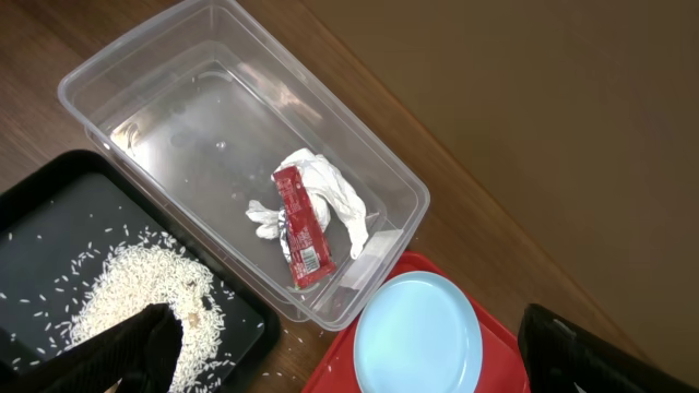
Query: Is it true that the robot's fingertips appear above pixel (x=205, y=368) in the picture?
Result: yes
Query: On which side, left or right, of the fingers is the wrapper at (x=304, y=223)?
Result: left
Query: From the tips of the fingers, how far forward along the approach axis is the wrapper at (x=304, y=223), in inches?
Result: 10.7
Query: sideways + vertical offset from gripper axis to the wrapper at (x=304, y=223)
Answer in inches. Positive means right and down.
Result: [-2.0, 5.1]
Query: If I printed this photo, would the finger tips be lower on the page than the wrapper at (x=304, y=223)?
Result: yes
